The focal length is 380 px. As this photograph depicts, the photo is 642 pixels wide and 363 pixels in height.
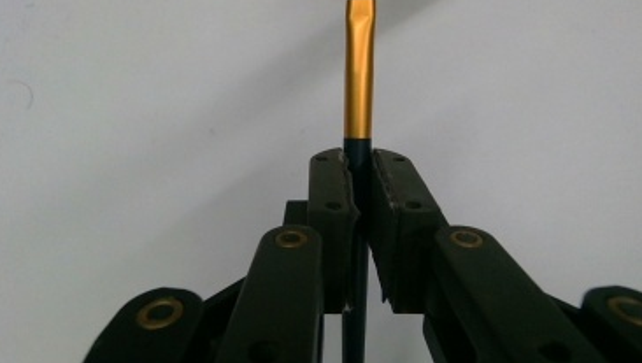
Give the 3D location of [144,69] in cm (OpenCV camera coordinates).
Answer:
(-7.8, -5.0, 17.1)

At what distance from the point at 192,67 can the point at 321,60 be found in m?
0.06

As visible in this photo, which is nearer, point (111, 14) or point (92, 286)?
point (92, 286)

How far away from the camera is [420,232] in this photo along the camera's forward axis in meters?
0.08

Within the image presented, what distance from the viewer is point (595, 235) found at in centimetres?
15.2

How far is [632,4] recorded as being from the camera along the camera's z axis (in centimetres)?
16.9

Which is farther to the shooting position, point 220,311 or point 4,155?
point 4,155

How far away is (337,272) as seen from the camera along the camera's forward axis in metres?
0.08

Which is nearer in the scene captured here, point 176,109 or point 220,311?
point 220,311

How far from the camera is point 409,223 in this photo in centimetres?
7.6

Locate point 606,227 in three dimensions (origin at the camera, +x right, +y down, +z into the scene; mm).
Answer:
(117, 19, 152)

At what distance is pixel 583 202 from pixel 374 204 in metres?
0.12

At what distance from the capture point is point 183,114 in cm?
16.6

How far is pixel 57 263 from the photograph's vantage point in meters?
0.16

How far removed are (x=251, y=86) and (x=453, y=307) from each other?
132mm

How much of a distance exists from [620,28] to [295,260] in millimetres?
191

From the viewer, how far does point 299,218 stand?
0.296 ft

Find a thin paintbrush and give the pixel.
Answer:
(360, 78)
